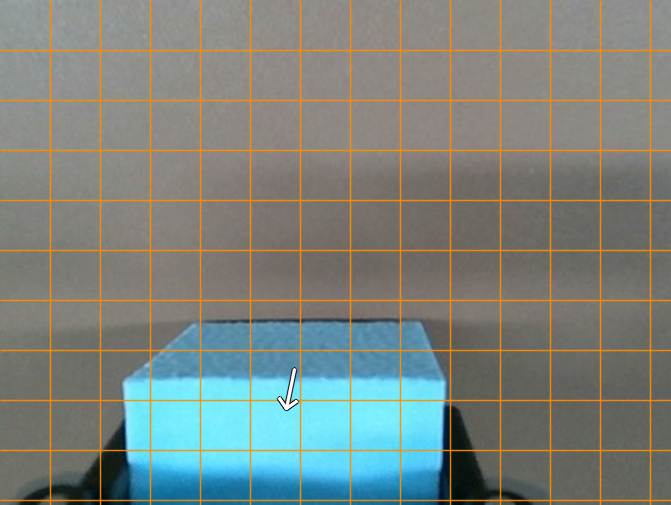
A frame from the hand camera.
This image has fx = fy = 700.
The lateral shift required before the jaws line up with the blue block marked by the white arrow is 1 millimetre to the left.
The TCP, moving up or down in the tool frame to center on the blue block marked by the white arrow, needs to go 22 millimetres up.
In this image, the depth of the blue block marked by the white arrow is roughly 129 millimetres.
